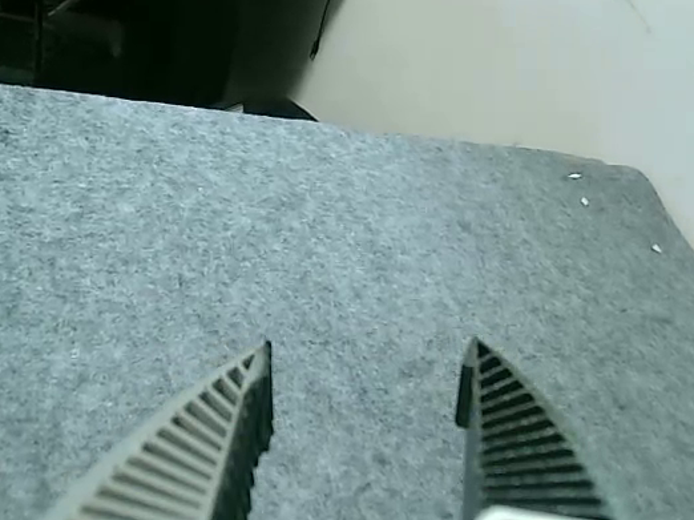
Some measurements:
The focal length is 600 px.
**Question:** How far is the surface at x=331, y=468 from me, looking through this camera?
**Answer:** About 21.5 cm

**Question:** From the camera's point of view, which is nearer: the surface at x=330, y=491 or the surface at x=487, y=233?
**Answer:** The surface at x=330, y=491

**Question:** Between the surface at x=337, y=269 and the surface at x=220, y=119, which is at greater depth?
**Answer:** The surface at x=220, y=119

**Question:** Depth to the surface at x=443, y=381, please.
**Answer:** About 26.0 cm

**Question:** Kindly provide the distance between the surface at x=331, y=468 and the surface at x=220, y=119.
**Answer:** About 21.5 cm

**Question:** Estimate depth: the surface at x=612, y=408.
**Answer:** About 28.1 cm

